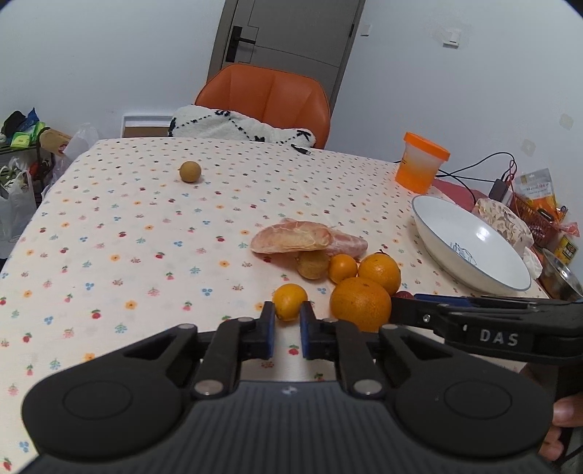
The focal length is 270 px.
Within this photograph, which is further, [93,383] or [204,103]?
[204,103]

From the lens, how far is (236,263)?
21.5cm

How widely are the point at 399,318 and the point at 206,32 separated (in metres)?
1.695

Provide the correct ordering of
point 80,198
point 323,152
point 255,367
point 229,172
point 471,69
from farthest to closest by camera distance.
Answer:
point 471,69 → point 323,152 → point 229,172 → point 80,198 → point 255,367

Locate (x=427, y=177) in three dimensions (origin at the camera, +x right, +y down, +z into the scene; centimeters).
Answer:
(27.7, -13.4, 48.3)

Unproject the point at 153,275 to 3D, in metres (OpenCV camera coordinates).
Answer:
(-0.099, 0.023, 0.180)

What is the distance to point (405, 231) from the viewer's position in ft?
1.114

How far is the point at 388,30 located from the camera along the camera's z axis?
1.152 metres

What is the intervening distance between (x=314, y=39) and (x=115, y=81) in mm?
1252

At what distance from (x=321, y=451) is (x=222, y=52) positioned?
1.727m

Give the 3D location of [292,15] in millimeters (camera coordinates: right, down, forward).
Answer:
(19, -1398, 1229)

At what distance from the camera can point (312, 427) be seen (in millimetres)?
47

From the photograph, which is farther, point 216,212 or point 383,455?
point 216,212

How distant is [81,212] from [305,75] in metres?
1.725

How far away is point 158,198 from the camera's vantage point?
0.263m

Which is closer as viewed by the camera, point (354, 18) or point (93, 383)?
point (93, 383)

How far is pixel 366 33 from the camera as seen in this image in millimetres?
1314

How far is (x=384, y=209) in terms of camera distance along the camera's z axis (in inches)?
15.02

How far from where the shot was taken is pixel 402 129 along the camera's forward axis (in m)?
1.213

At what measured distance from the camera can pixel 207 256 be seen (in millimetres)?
212

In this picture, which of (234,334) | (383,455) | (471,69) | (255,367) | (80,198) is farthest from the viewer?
(471,69)

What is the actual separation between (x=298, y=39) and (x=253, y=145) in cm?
140.7

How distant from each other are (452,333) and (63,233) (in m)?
0.301
